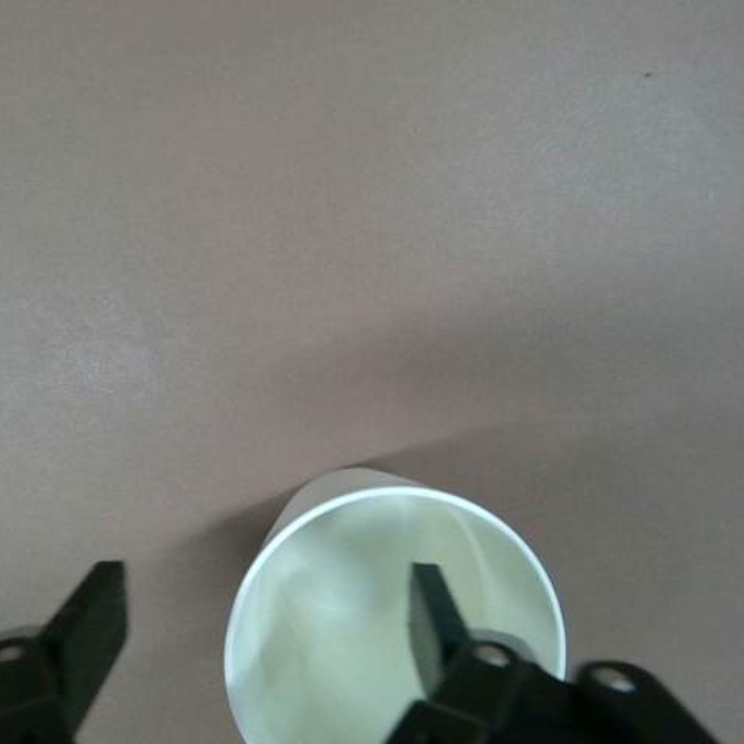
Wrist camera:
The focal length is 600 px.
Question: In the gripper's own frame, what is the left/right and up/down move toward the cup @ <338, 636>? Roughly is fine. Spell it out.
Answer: Two centimetres to the right, three centimetres down

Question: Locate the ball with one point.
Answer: Not in frame

